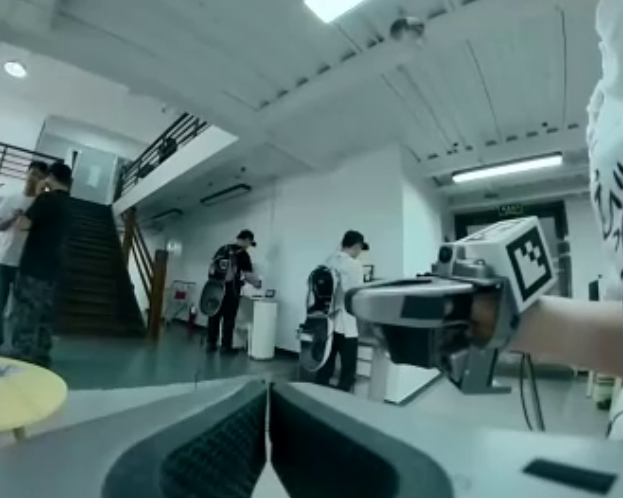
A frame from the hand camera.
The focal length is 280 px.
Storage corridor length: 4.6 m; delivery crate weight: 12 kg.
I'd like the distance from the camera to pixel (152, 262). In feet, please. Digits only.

13.2

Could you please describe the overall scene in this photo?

The photo shows a large indoor space with white walls, where several people are standing, two of them wearing backpack-like gear. Stairs lead to an upper level on the left, and a round tabletop is partly visible below them. On the right, an arm reaches in with a handheld device that carries a black-and-white square marker.

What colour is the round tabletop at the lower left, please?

The round tabletop is yellow.

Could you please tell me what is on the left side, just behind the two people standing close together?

It is a dark staircase leading up to an upper level.

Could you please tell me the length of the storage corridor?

4.6 m

